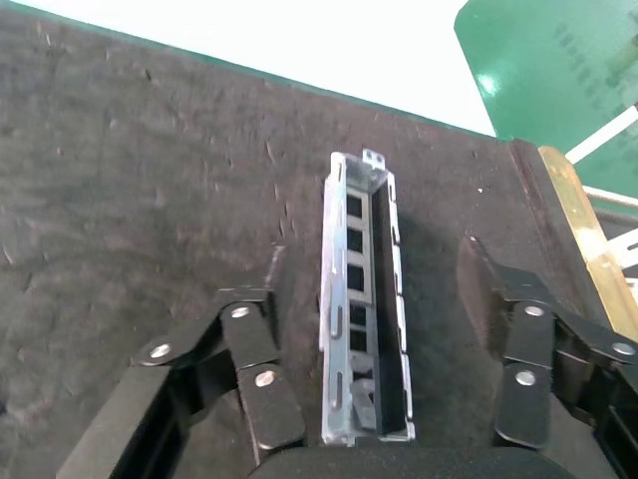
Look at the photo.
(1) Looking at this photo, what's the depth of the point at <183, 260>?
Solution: 18 cm
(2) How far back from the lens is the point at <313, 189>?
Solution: 23 cm
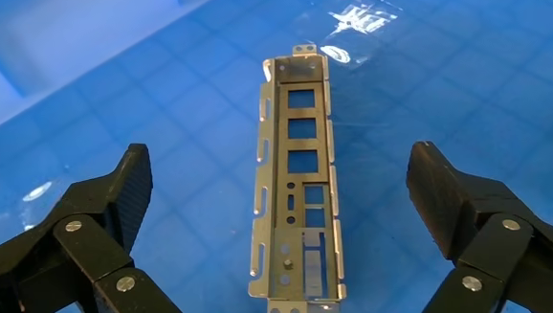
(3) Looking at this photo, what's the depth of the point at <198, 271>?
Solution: 23 cm
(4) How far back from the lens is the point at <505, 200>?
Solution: 13 cm
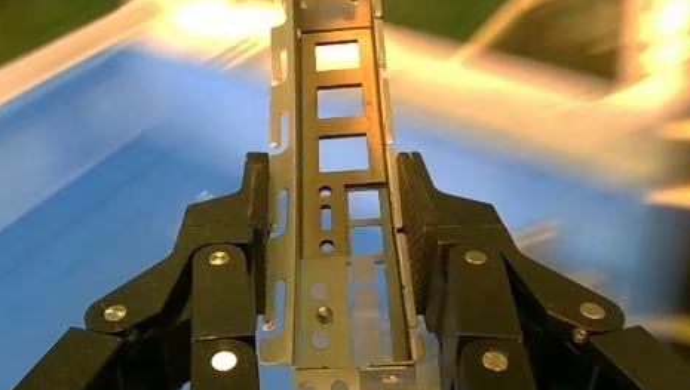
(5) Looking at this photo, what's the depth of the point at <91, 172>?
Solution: 48 cm
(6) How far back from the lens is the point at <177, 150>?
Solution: 50 cm
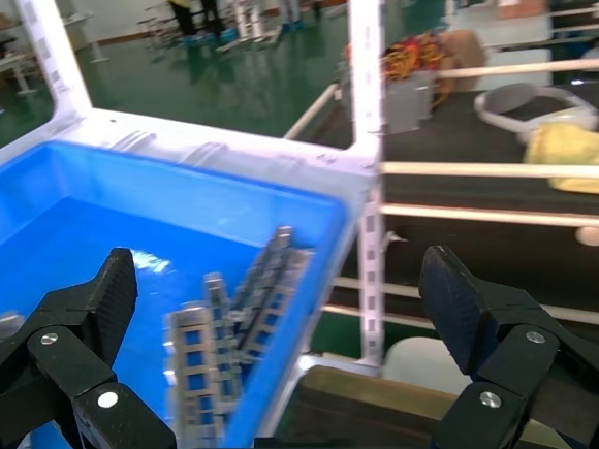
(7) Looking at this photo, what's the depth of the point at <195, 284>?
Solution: 43 cm
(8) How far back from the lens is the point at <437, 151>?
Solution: 129 cm
